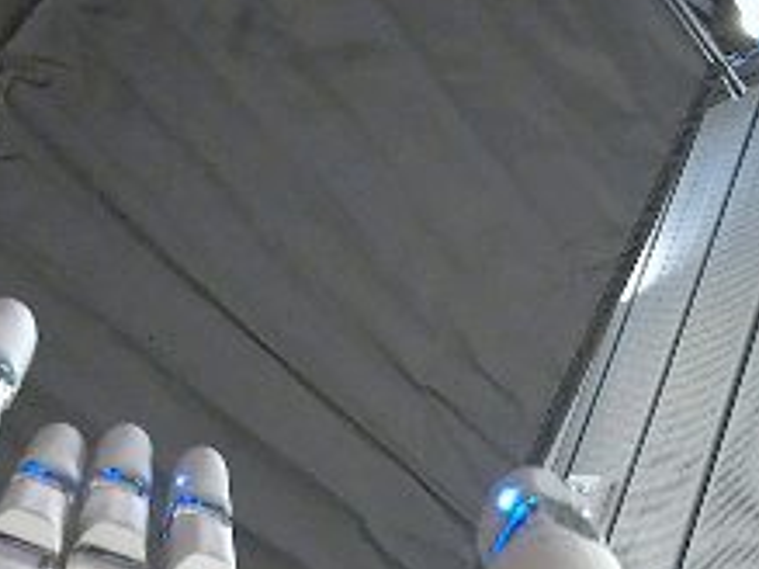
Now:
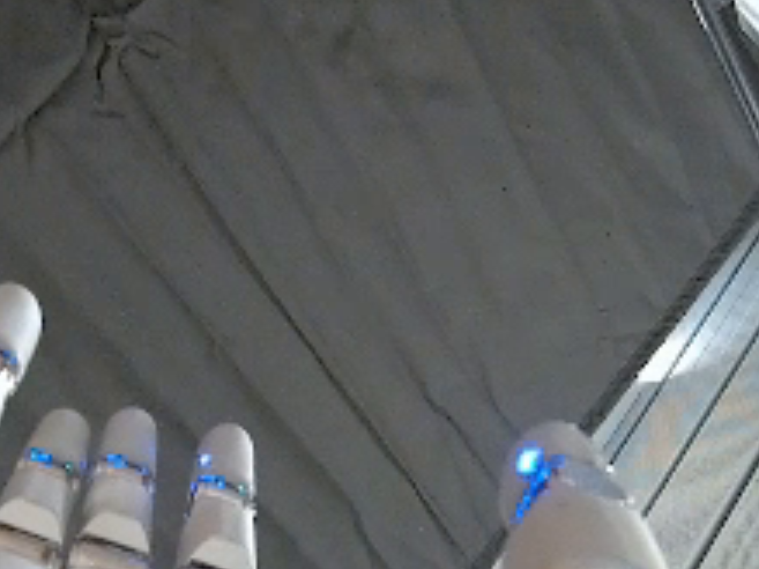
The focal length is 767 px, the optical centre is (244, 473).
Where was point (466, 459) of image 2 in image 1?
[459, 430]
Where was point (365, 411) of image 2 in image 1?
[346, 407]
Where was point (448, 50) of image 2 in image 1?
[356, 8]
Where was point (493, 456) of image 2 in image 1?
[487, 424]
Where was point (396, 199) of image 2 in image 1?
[334, 177]
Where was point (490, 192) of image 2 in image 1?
[429, 148]
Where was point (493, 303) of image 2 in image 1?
[456, 262]
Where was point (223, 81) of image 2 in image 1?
[125, 94]
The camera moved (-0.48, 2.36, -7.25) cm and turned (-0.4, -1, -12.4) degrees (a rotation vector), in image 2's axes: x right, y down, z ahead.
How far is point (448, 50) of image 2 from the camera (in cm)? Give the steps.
Same point in image 1: (356, 8)
Lens distortion: small, but non-square pixels can throw off triangulation
Depth ~ 94.1 cm
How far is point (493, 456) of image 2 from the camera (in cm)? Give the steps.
Same point in image 1: (487, 424)
Lens distortion: small
Without the rotation = (487, 424) rotated by (0.4, 1, 12.4) degrees = (507, 473)
Shift in y = 473 - 456 = 17 px
Pixels from centre = 473 - 473 = 0 px
Depth = (focal length * move down - pixels from centre * move ahead) / shift = (767 * 2.36 - 0 * (-7.25)) / 17 = (1810.12 - 0) / 17 = 1810.12 / 17 = 106.5 cm
